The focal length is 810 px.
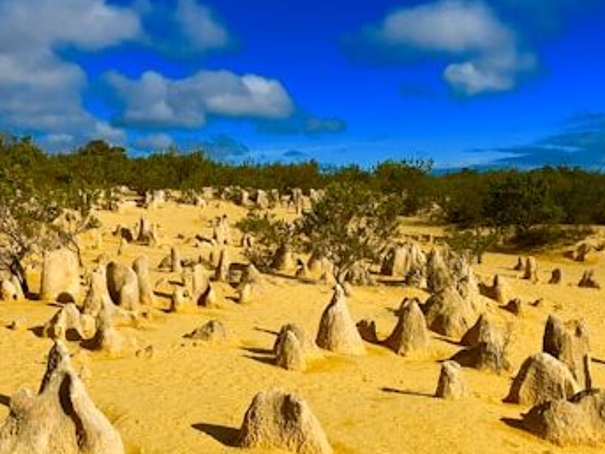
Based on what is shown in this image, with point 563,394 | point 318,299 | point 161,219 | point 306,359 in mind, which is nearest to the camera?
point 563,394

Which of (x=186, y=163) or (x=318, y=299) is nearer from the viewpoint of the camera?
(x=318, y=299)

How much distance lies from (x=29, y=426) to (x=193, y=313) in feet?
30.6

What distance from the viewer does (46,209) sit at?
21676mm

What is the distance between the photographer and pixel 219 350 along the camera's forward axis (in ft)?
48.0

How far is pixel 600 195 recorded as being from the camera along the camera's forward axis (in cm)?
4394

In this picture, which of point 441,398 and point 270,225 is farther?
point 270,225

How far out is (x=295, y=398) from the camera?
30.4 ft

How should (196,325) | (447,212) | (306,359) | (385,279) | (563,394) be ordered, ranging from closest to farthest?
(563,394) → (306,359) → (196,325) → (385,279) → (447,212)

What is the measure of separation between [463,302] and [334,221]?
22.4 ft

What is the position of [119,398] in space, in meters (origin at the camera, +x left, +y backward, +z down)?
(2.57, -11.43, 2.41)

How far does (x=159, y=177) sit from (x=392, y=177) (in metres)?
18.1

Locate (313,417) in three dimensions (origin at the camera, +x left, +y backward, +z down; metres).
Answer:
(-0.13, -9.32, 2.21)

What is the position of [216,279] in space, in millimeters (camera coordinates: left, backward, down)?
(2398, -22613, 1480)

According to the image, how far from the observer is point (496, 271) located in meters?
31.4

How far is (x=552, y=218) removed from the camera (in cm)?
3898

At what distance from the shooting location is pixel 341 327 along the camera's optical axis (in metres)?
14.9

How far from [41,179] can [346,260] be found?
9503mm

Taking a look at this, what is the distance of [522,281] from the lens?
27.2 m

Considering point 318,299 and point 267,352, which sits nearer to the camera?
point 267,352

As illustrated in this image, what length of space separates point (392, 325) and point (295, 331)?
470cm

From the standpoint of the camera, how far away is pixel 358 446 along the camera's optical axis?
9705 mm

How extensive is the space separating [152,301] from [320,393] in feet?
23.9
